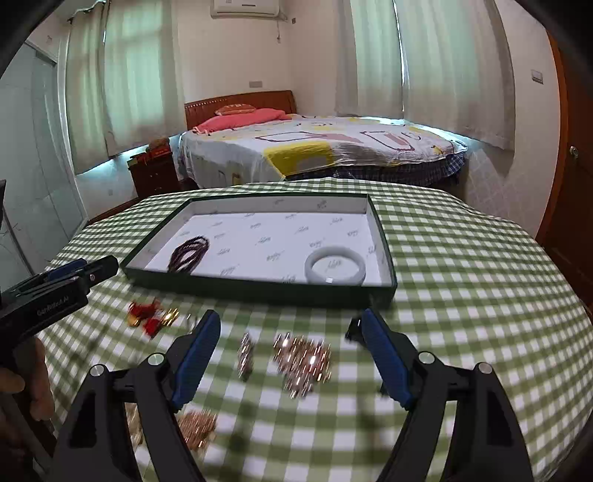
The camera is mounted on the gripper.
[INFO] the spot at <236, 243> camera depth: 0.32 m
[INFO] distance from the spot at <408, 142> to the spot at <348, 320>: 1.10 m
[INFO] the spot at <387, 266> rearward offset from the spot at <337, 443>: 0.10 m
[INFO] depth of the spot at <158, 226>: 0.33 m
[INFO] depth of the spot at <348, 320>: 0.20 m
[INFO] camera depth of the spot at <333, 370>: 0.16 m
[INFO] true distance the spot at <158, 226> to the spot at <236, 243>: 0.14 m
